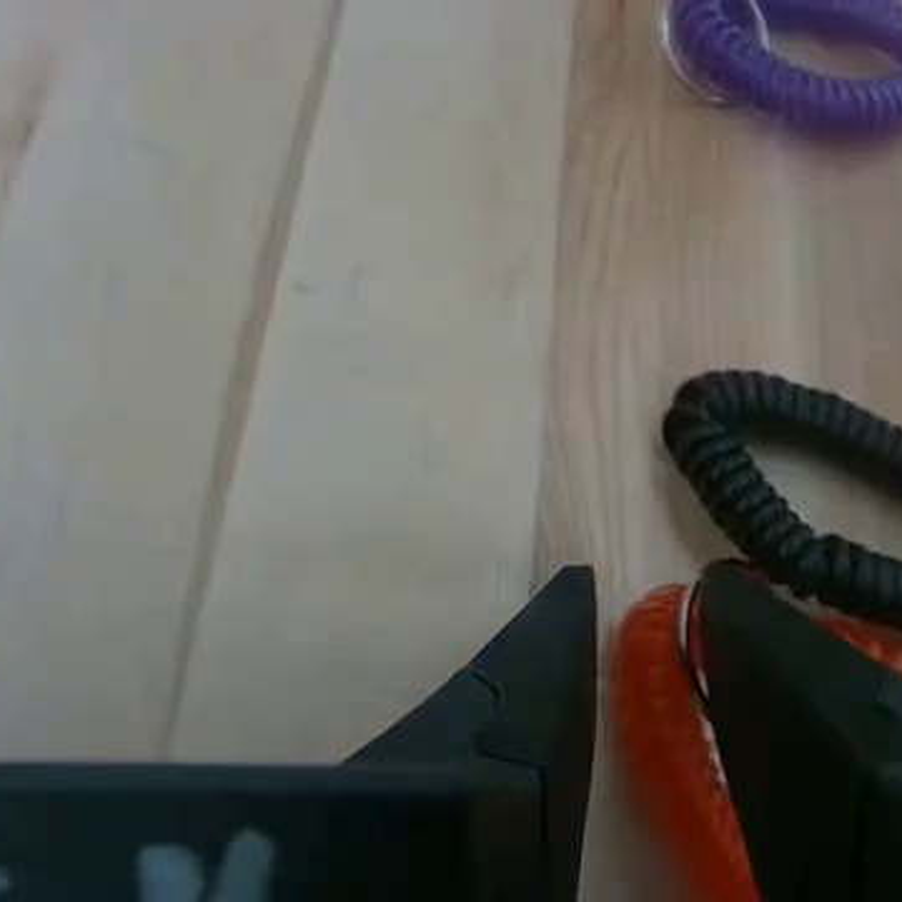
Question: Is the gripper to the left of the small black coiled spring keychain near (732,402) in the image? Return a boolean.
Answer: true

Question: Tell me the along-axis distance from the gripper's tips to the small black coiled spring keychain near (732,402). No need to be exact.
Answer: 25 mm

Question: To point directly at the small black coiled spring keychain near (732,402), which way does the arm need to shift in the wrist camera view, upward or downward?
Answer: up

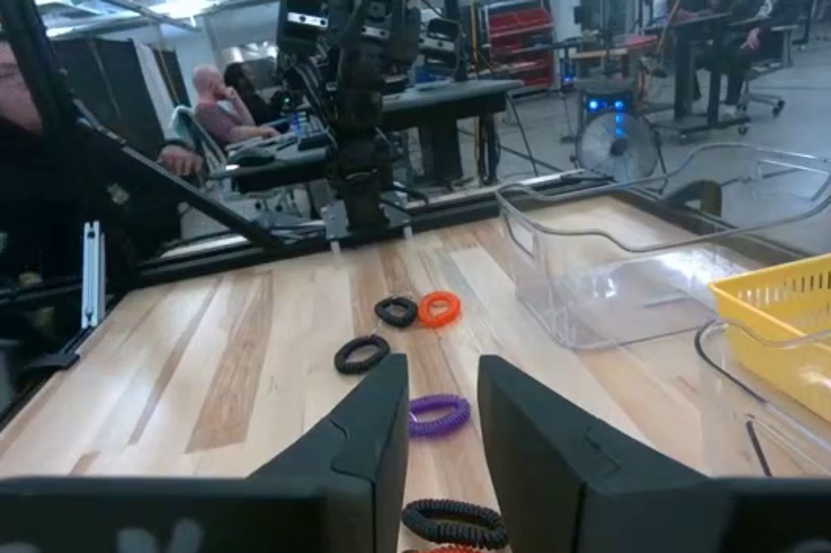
Question: Is the gripper to the left of the yellow basket near (803,298) in the image? Return a boolean.
Answer: true

Question: Tell me the along-axis distance from the gripper's tips to the yellow basket near (803,298). No need to be exact.
Answer: 246 mm

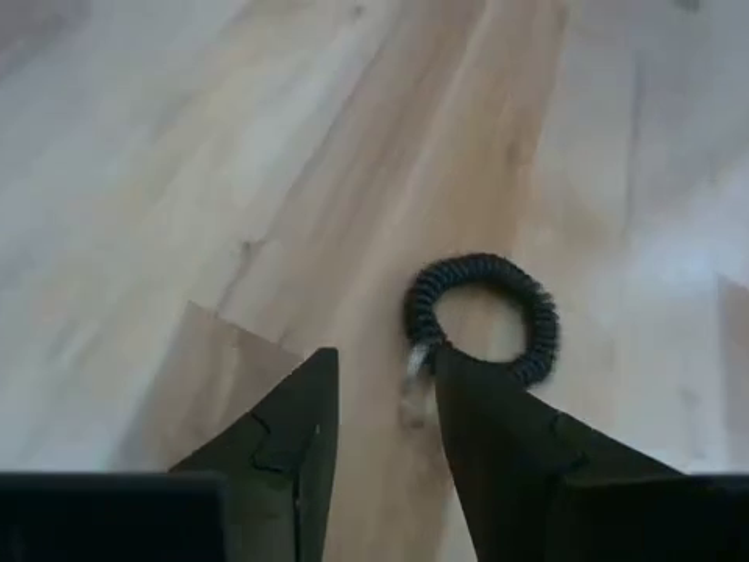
Question: Is the gripper to the left of the black coiled keychain near (489,270) in the image? Return a boolean.
Answer: true

Question: Tell me the along-axis distance from the gripper's tips to the black coiled keychain near (489,270). No need to be exact.
Answer: 57 mm

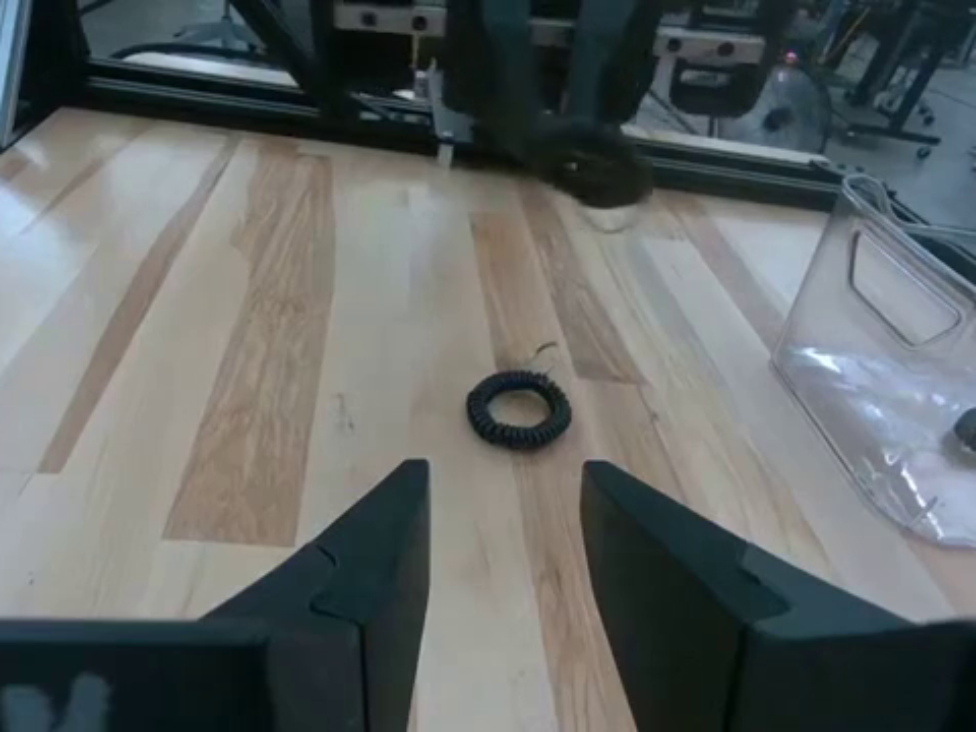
Question: Is the gripper to the left of the black coil near (519,438) in the image? Return a boolean.
Answer: true

Question: Tell me the along-axis distance from the gripper's tips to the black coil near (519,438). No need to be exact.
Answer: 168 mm

